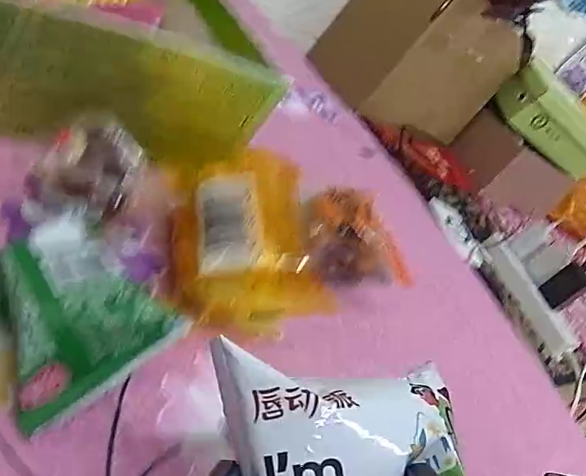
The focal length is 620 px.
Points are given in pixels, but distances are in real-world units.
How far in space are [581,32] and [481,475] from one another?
1.220 metres

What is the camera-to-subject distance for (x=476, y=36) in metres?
0.849

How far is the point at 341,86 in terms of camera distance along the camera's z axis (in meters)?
0.898

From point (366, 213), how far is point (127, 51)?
0.146 metres

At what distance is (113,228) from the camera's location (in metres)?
0.257

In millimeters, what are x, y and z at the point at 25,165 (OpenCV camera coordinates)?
(-118, -35, 254)

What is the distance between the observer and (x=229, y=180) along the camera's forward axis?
25.5cm

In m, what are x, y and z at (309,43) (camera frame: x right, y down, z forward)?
(0.024, -0.308, 0.934)

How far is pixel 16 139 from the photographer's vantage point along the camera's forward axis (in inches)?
10.21

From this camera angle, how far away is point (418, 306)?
378mm

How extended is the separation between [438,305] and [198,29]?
0.783ft

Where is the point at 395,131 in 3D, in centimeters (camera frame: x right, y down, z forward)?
(15.1, -16.2, 90.3)

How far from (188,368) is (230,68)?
141 millimetres

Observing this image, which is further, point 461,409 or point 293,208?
point 461,409

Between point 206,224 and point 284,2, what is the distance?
703 mm

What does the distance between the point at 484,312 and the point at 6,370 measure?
353 millimetres

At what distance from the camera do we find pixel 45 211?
0.241 m

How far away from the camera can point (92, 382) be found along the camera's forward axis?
0.554 ft

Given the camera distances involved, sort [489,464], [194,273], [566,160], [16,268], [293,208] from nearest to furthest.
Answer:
[16,268] < [194,273] < [293,208] < [489,464] < [566,160]

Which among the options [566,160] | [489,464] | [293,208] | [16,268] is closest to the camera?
[16,268]

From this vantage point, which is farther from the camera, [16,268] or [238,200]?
[238,200]

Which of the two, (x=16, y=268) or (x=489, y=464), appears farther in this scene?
(x=489, y=464)

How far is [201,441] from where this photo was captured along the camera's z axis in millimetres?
203
